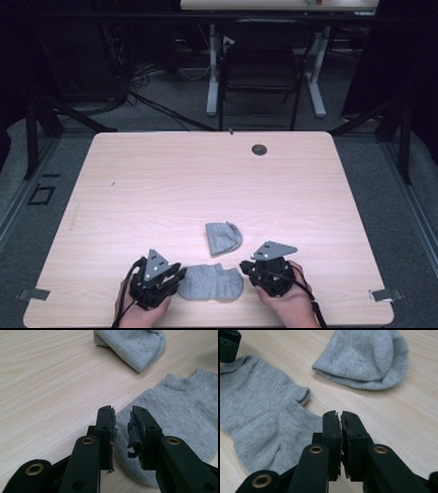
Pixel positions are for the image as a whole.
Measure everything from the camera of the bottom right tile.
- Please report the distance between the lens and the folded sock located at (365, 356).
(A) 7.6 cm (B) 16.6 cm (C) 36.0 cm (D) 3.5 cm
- (B) 16.6 cm
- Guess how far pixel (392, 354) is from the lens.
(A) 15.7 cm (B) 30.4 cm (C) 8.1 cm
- (A) 15.7 cm
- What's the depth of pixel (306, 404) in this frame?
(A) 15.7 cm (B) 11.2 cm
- (A) 15.7 cm
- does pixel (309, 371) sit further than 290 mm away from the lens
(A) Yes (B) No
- (B) No
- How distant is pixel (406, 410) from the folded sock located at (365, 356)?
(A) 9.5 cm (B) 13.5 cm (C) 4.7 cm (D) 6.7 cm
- (D) 6.7 cm
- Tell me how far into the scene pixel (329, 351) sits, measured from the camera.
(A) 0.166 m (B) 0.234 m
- (A) 0.166 m
